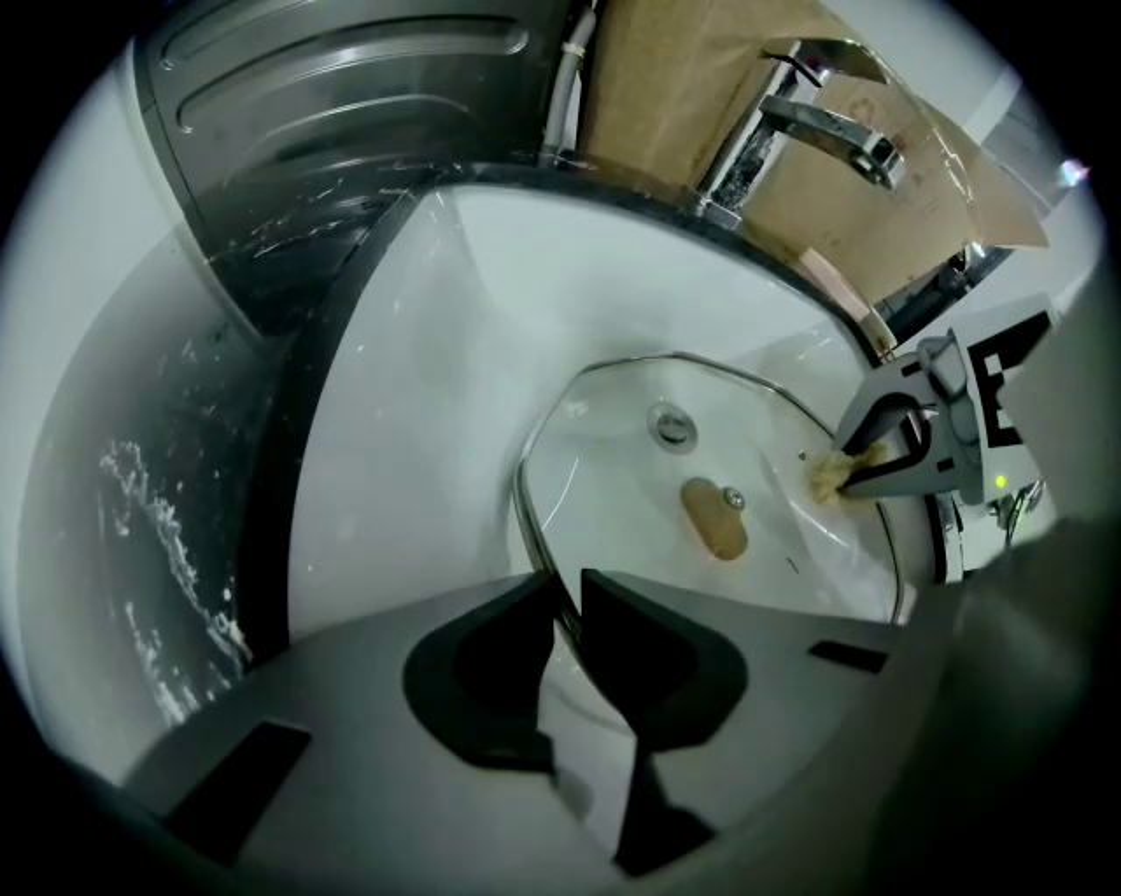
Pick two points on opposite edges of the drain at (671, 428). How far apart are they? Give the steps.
Physical span ≈ 5.9 cm
Edges: (651, 408), (692, 449)
Span in the image = √((692 - 651)² + (449 - 408)²) = 58 px
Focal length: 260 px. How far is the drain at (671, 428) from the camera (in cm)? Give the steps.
Depth = focal length · physical span / span in the image = 260 · 5.9 / 58 = 26.4 cm
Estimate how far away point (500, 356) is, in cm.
17.1
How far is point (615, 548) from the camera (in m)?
0.163
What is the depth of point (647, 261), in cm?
17.6
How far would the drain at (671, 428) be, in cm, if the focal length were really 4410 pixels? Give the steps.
Depth = focal length · physical span / span in the image = 4410 · 5.9 / 58 = 448.6 cm
